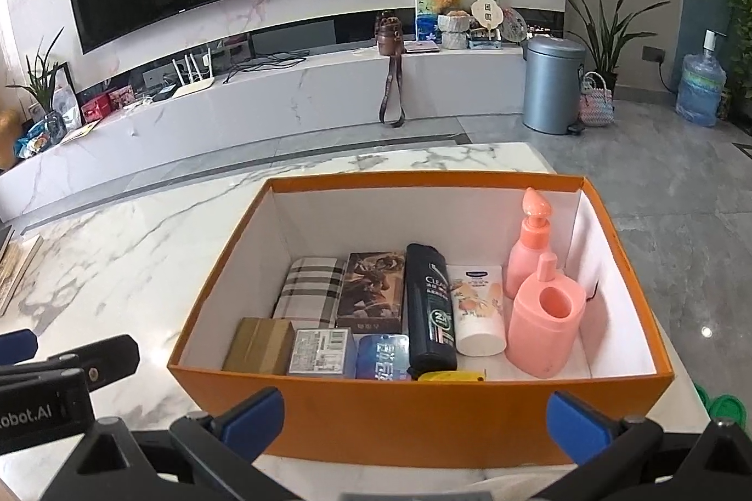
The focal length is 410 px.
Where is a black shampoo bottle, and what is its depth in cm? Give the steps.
Position in the image: (430, 306)
Opposite edges: (403, 312), (452, 307)
Size in pixels = √((452 - 403)² + (312 - 307)²) = 49 px
True size ≈ 4.2 cm
Distance = focal length · true size / size in pixels = 410 · 4.2 / 49 = 35.1 cm
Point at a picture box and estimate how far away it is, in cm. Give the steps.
Position in the image: (372, 290)
Opposite edges: (341, 290), (402, 293)
Size in pixels = √((402 - 341)² + (293 - 290)²) = 61 px
True size ≈ 5.7 cm
Distance = focal length · true size / size in pixels = 410 · 5.7 / 61 = 38.3 cm
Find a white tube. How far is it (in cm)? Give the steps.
Position in the image: (479, 309)
Opposite edges: (453, 311), (502, 308)
Size in pixels = √((502 - 453)² + (311 - 308)²) = 49 px
True size ≈ 4.4 cm
Distance = focal length · true size / size in pixels = 410 · 4.4 / 49 = 36.8 cm
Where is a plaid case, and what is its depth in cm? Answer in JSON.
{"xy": [309, 290], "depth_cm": 38.2}
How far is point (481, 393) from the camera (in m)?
0.201
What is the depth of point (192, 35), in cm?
145.0
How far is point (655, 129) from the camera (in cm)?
170.1
